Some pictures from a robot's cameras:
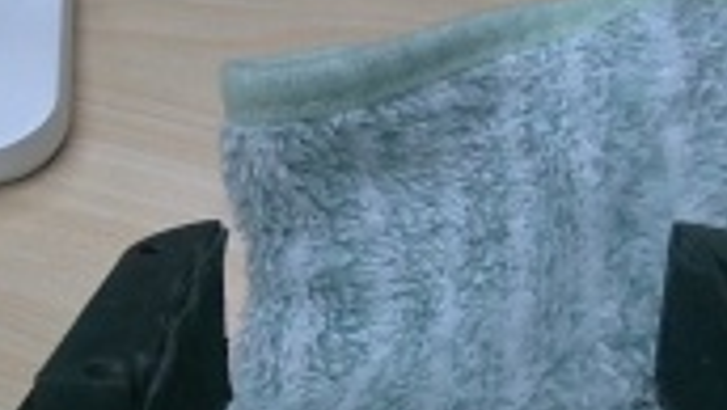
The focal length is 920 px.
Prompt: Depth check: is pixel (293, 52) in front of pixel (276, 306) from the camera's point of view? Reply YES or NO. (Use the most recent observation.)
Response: NO

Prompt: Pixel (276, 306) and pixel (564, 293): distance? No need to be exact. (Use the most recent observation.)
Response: about 5cm

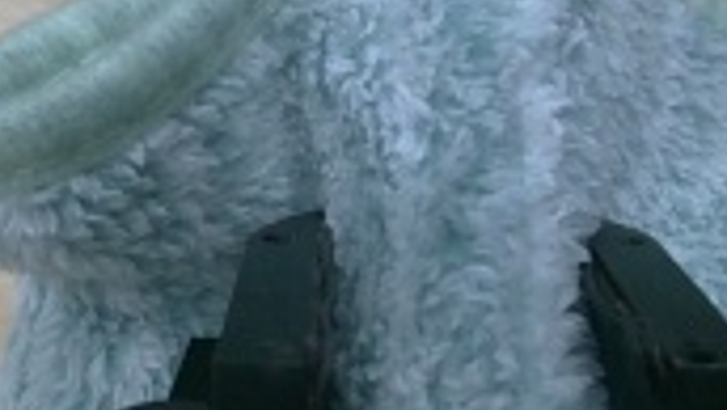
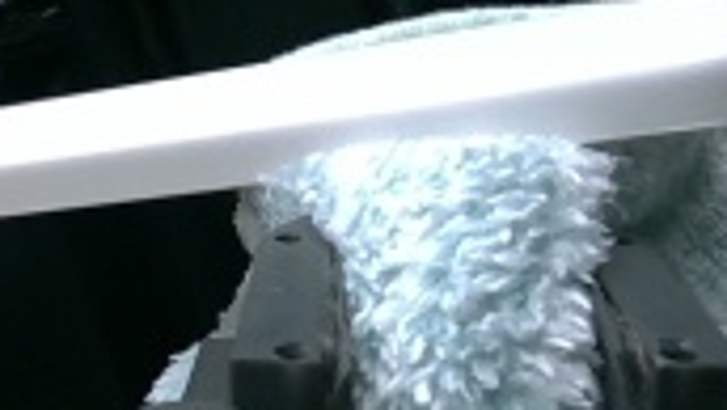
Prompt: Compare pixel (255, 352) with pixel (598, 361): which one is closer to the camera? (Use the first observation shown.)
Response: pixel (598, 361)

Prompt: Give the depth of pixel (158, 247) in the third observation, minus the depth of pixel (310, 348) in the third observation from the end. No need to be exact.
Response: 169cm

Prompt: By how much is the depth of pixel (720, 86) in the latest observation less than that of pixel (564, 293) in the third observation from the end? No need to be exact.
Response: 4cm

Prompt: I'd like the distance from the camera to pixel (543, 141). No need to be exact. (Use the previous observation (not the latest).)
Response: about 9cm

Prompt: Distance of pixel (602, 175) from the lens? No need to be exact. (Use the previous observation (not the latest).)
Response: about 10cm

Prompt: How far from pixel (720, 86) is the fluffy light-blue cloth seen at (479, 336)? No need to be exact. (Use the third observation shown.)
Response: about 4cm

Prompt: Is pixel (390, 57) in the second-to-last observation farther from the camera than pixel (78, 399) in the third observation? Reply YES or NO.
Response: NO

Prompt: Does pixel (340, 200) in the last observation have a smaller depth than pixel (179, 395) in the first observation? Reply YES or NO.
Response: NO

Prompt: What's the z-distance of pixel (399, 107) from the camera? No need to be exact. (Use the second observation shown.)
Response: about 9cm

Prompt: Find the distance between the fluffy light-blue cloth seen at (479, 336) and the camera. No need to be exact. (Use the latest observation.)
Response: about 8cm

